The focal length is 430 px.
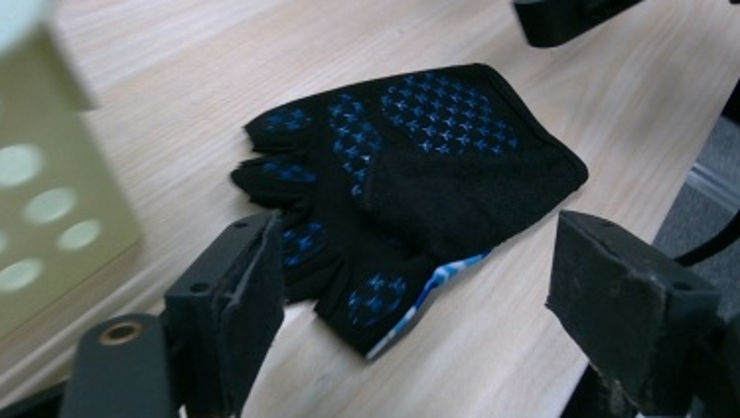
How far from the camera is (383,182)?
0.470 feet

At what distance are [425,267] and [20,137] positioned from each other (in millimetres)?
99

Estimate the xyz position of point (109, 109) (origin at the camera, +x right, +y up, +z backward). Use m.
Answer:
(-0.094, 0.036, -0.156)

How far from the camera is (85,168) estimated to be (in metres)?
0.10

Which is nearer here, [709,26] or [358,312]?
[358,312]

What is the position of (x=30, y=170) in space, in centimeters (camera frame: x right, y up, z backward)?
(-6.7, 0.8, -8.6)

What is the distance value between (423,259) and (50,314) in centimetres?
10.5

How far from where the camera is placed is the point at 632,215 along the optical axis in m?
0.17

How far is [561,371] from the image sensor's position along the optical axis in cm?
13.0

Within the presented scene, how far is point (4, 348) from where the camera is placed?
0.11m

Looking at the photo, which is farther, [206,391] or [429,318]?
[429,318]

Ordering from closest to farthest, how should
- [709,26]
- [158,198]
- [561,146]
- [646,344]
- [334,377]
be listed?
[646,344]
[334,377]
[158,198]
[561,146]
[709,26]

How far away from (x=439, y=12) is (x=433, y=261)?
145 mm

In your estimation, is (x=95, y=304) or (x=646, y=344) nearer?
(x=646, y=344)

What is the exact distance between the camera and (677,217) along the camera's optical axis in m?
1.05

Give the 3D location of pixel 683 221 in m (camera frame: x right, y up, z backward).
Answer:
(0.794, -0.032, -1.047)

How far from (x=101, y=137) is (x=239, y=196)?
53 millimetres

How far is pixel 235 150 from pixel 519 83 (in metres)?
0.13

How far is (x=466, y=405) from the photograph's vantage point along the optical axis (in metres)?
0.12

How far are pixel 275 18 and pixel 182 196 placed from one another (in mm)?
99

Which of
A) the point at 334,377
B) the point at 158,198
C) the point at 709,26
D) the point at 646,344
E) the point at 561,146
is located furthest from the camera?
the point at 709,26

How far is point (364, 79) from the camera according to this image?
0.18 metres

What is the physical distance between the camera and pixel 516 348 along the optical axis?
132 millimetres
